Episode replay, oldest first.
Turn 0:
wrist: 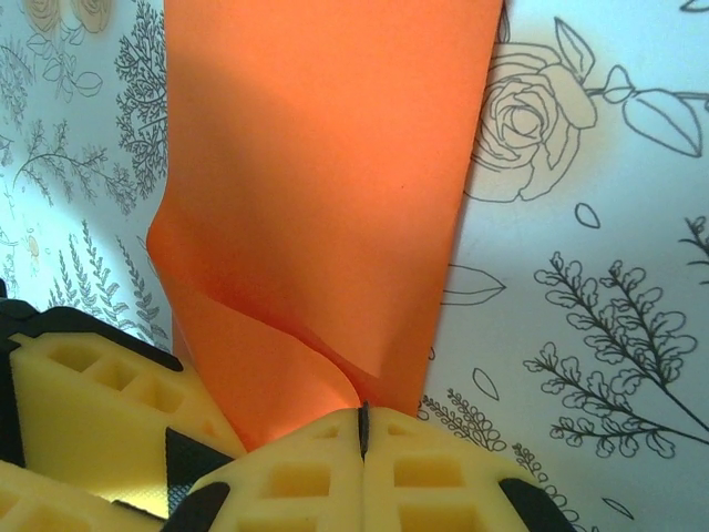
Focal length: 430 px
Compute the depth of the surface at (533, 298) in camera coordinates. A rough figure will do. around 8cm
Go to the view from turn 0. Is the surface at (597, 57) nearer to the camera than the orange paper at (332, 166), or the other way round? the surface at (597, 57)
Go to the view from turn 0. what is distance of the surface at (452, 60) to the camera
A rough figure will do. around 7cm
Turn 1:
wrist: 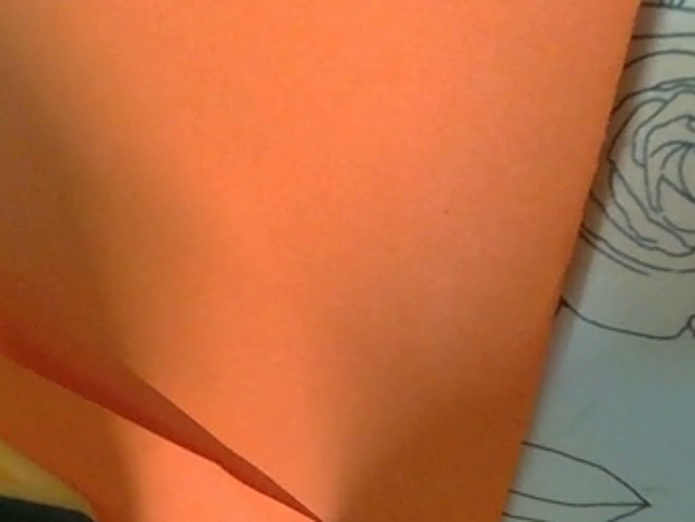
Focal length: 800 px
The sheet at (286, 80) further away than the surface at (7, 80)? no
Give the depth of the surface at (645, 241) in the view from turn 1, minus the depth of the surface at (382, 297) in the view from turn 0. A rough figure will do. -3cm
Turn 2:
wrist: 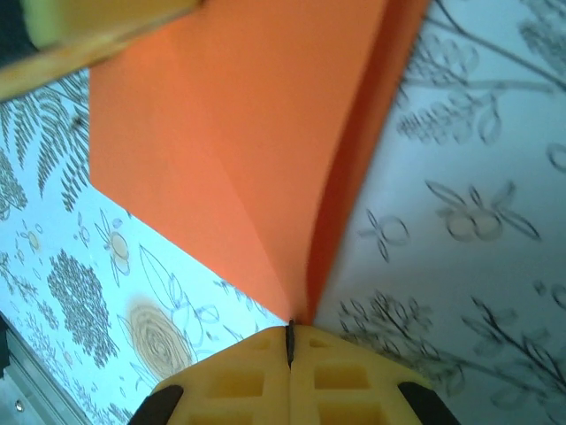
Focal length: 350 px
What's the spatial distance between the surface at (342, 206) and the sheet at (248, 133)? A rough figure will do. around 3cm
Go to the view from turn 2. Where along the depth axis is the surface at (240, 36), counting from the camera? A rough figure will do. around 8cm
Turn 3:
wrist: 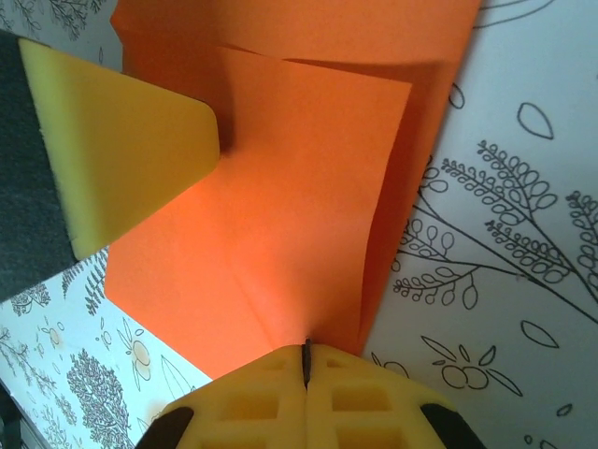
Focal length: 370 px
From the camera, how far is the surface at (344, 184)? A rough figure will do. around 8cm
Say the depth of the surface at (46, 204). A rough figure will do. around 6cm
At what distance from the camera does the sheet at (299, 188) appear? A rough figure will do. around 8cm
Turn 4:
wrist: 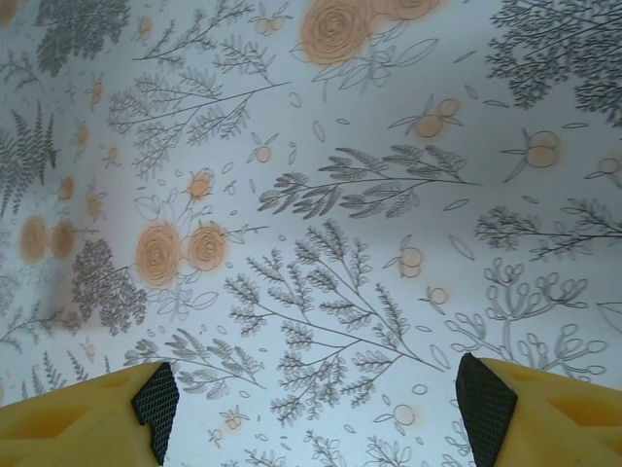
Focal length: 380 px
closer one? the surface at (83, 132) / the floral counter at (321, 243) the floral counter at (321, 243)
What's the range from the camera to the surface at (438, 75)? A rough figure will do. around 17cm
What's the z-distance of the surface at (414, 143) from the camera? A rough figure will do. around 17cm
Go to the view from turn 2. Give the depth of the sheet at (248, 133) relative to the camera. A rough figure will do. around 8cm
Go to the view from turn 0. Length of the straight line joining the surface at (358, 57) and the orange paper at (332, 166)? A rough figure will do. around 2cm
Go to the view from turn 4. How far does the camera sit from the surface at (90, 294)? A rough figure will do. around 27cm
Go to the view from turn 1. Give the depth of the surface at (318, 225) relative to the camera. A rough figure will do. around 8cm
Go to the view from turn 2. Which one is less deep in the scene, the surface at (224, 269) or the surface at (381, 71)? the surface at (381, 71)
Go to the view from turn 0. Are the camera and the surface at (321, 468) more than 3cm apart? yes
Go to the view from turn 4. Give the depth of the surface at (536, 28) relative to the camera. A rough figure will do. around 16cm
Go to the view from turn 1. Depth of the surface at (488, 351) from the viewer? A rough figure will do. around 7cm
